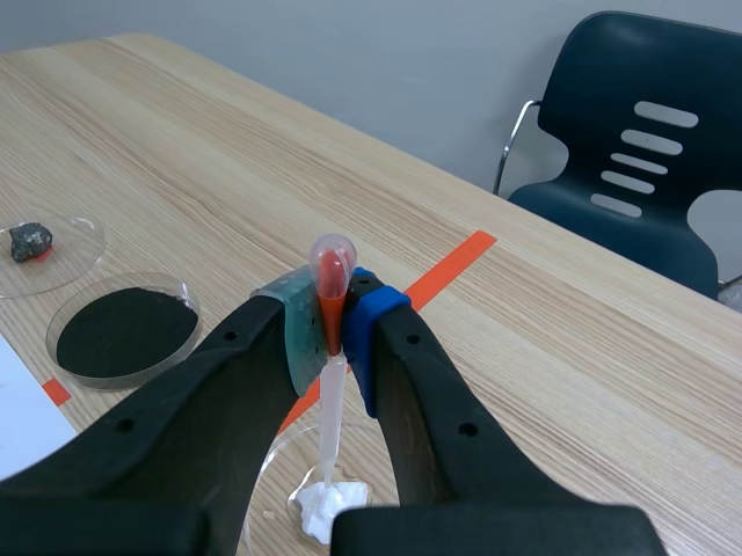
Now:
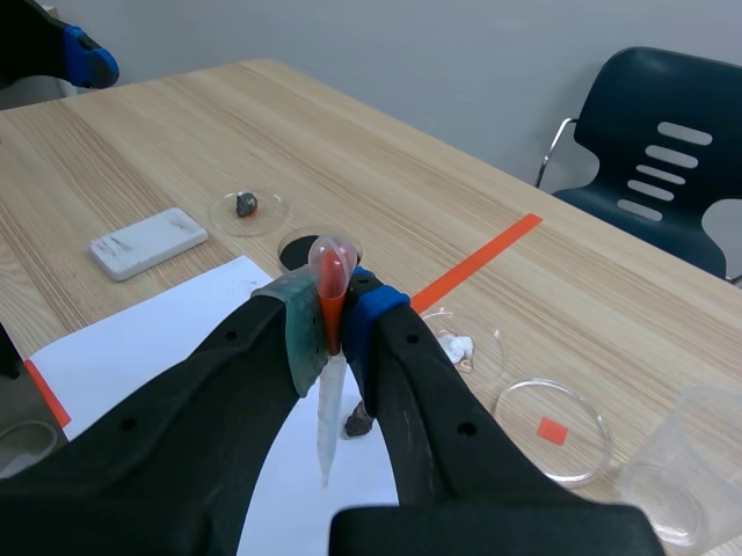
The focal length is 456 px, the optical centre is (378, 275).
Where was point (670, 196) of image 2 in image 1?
[651, 188]
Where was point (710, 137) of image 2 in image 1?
[695, 118]
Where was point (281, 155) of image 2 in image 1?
[121, 159]
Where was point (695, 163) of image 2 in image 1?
[678, 149]
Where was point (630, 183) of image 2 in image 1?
[604, 175]
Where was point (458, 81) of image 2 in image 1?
[400, 61]
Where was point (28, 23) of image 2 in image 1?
out of view
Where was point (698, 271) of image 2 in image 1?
[722, 309]
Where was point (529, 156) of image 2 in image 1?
[485, 148]
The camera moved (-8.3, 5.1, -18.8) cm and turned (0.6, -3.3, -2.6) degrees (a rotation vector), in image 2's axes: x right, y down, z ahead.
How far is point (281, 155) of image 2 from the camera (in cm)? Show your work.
In image 1: (121, 159)
Lens distortion: small
Corrected for the turn = (121, 159) rotated by (-0.6, 3.3, 2.6) degrees = (160, 157)
Parallax in x = 160 − 281 = -121 px
Pixels from centre = 160 − 378 = -218 px
Depth = (focal length × move right − pixels from centre × move ahead) / parallax = (456 × (-8.3) − (-218) × (-18.8)) / (-121) = (-3784.8 − 4098.4) / (-121) = -7883.2 / (-121) = 65.2 cm
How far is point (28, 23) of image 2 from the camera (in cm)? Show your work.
In image 1: out of view, so can't triangulate
Estimated depth ≈ 24.6 cm
